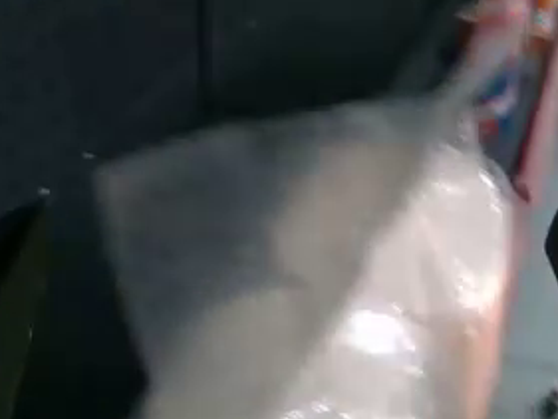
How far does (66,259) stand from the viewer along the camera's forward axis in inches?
18.37

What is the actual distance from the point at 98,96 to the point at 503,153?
365 mm

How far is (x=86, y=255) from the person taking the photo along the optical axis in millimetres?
492

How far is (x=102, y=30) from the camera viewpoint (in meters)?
0.478

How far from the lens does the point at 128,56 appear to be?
51.4 centimetres

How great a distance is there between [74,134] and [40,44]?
71 millimetres

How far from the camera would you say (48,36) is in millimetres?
432

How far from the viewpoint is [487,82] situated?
0.545 metres

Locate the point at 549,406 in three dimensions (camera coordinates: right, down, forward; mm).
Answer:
(614, 450, 1479)

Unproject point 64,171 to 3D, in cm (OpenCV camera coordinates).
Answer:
(-15.6, -2.7, 47.1)

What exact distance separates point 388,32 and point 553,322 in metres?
1.132

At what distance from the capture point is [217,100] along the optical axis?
654 millimetres

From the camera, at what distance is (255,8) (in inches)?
27.21

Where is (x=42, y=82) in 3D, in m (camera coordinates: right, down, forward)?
(-0.158, -0.084, 0.436)

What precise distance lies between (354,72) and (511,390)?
1044mm

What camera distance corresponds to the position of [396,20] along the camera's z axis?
2.835ft

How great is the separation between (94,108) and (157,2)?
4.32 inches
